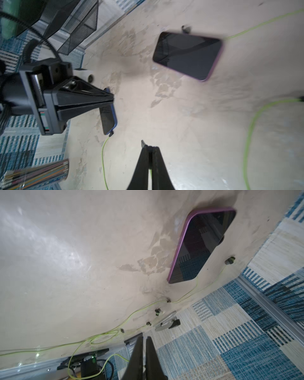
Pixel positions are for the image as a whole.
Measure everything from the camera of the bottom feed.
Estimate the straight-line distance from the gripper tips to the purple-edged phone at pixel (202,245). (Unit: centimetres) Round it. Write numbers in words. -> Seventeen centimetres
